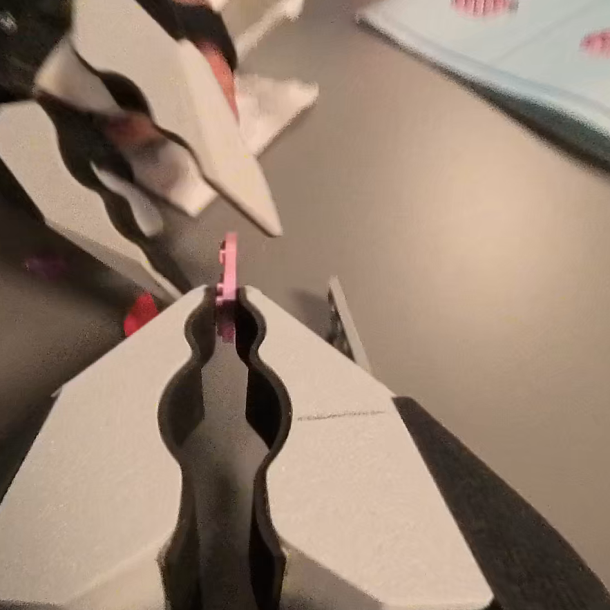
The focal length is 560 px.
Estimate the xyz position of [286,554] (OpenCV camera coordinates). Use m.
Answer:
(-0.003, 0.032, 0.068)

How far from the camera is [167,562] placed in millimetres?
66

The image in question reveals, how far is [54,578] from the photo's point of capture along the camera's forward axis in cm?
6.1

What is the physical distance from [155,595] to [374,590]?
2.7 cm

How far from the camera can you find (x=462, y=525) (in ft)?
0.246

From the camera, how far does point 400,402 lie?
0.097m

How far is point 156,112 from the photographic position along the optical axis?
174 mm

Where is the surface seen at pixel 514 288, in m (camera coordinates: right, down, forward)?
(0.067, -0.004, 0.197)

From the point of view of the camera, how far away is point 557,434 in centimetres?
16.4

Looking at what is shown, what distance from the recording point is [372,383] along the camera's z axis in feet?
0.332

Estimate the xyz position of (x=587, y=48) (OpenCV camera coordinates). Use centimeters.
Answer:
(11.2, -10.2, 25.4)

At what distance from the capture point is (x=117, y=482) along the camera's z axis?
0.247ft

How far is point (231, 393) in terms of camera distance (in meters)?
0.195
